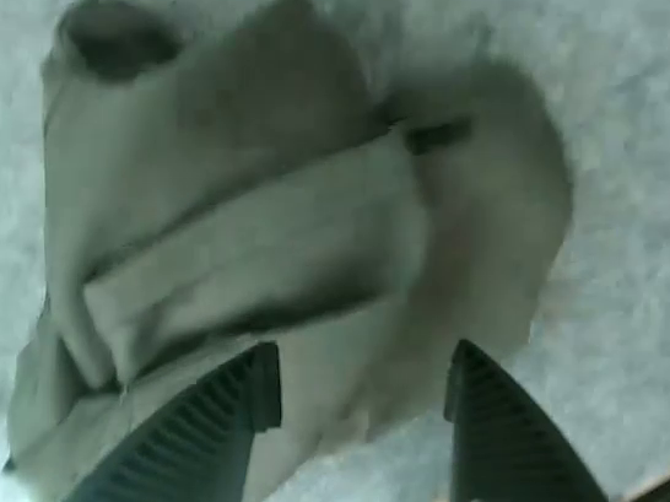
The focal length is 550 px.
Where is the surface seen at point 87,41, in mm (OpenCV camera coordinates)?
(-77, -65, 171)

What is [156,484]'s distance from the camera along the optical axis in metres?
0.086

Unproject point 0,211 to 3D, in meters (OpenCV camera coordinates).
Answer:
(-0.132, -0.016, 0.215)

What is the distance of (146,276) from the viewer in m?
0.172

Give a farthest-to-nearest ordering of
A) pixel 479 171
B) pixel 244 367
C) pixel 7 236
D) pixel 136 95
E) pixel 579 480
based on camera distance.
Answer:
1. pixel 7 236
2. pixel 479 171
3. pixel 136 95
4. pixel 244 367
5. pixel 579 480

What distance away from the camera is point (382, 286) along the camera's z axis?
0.592 feet

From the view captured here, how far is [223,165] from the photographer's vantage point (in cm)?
16.7

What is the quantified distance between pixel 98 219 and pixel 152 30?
0.067 m

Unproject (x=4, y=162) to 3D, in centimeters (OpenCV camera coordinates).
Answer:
(-12.7, -3.4, 21.0)

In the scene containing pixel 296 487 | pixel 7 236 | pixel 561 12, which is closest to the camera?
pixel 561 12

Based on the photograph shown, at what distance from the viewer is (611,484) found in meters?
0.250

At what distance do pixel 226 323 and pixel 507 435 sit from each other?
0.108 meters

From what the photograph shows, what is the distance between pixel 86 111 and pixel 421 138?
0.335 feet

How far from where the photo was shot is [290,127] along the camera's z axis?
0.168 metres

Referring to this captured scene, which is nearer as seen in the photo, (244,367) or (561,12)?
(244,367)

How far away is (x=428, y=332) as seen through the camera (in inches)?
7.83

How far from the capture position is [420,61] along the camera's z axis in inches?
7.92

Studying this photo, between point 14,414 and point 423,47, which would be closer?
point 423,47

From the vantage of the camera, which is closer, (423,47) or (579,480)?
(579,480)

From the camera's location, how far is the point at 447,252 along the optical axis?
185mm

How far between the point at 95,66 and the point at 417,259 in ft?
0.379

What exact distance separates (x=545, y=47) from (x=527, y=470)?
160 millimetres
